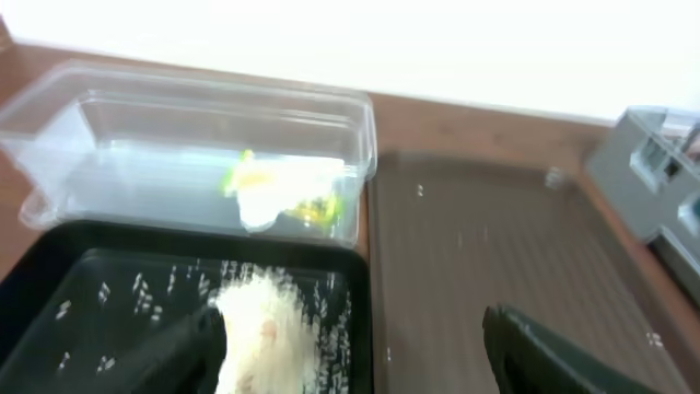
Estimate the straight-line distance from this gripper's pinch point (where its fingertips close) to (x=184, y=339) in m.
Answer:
0.04

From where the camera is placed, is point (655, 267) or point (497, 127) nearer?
point (655, 267)

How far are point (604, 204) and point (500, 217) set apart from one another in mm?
175

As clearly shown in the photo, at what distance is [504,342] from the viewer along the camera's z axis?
8.5 cm

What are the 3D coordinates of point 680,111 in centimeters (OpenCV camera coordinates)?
(46.9, -12.4, 50.3)

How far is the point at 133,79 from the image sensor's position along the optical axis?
38.6cm

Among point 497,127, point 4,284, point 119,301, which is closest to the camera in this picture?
point 4,284

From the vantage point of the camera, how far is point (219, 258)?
1.091ft

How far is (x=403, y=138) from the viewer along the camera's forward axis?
53.2 centimetres

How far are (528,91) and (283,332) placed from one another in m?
0.58

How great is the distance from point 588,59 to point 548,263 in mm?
404

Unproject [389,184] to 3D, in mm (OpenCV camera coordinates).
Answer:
(47, -17, 449)

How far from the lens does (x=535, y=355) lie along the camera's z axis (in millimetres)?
72

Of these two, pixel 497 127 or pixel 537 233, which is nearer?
pixel 537 233

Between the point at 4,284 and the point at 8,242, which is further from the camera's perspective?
the point at 8,242

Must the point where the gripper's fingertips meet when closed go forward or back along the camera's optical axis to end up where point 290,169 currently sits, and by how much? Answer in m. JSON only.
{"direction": "forward", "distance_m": 0.203}

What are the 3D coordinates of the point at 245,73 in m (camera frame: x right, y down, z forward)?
(-0.187, -0.216, 0.617)

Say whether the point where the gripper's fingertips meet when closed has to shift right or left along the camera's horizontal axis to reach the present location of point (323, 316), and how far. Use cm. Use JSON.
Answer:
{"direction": "left", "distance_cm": 2.5}

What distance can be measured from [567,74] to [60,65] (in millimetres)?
836

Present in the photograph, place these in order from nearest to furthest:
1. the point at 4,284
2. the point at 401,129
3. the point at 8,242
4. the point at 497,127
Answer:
1. the point at 4,284
2. the point at 8,242
3. the point at 401,129
4. the point at 497,127

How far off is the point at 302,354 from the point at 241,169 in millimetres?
161

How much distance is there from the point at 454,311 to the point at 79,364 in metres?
0.31

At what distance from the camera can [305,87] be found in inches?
23.93

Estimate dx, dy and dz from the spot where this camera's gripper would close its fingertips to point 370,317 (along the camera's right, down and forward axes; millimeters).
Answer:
(15, 66, 199)

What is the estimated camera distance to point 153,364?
2.61 inches

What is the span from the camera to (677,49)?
0.58 m

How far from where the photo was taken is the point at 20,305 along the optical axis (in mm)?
265
